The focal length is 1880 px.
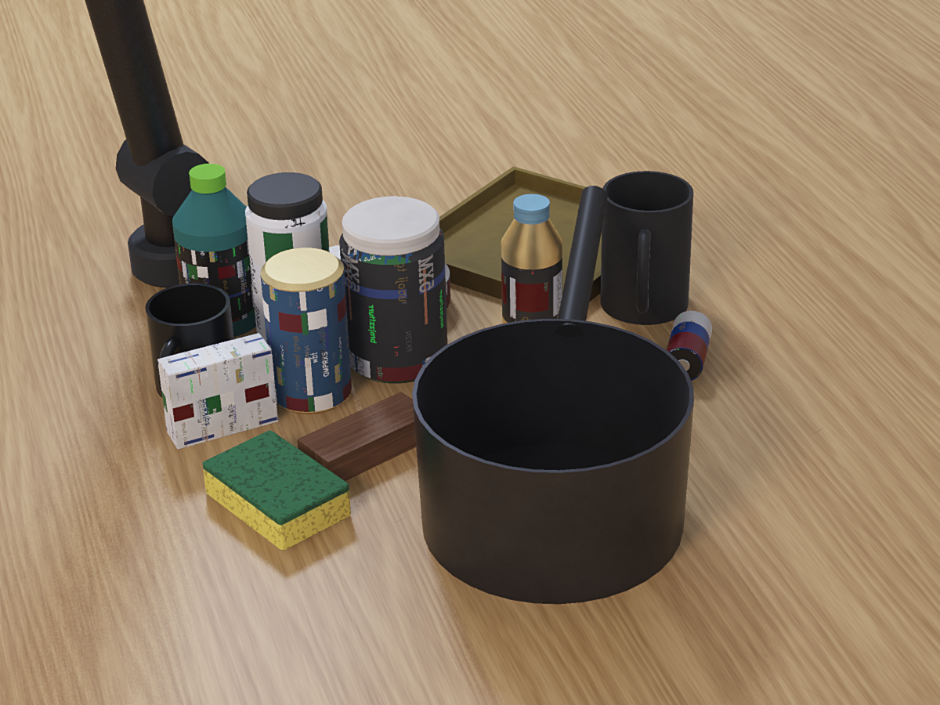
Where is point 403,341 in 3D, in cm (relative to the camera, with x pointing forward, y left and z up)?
(153.0, 5.4, 0.9)

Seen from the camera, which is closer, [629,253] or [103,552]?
[103,552]

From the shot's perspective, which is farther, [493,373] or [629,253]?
[629,253]

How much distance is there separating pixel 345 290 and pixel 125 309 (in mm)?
248

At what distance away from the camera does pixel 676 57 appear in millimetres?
2123

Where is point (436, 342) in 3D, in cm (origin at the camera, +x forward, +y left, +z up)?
(155.0, 2.8, 0.8)

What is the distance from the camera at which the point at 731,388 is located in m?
1.54

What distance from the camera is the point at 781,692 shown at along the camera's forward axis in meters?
1.23

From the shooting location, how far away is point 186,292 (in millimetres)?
1555

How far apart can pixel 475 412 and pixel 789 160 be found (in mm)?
608

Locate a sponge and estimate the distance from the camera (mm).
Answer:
(276, 489), 1384 mm

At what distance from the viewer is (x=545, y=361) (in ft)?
4.70

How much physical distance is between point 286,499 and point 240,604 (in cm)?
9.2

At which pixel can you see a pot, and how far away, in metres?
(554, 423), 1.461 metres

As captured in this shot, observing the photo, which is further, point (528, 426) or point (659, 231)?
point (659, 231)

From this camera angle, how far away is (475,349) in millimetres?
1408

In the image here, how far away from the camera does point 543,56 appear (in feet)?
7.00

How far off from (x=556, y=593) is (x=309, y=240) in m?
0.41

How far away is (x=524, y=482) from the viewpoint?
4.122 feet
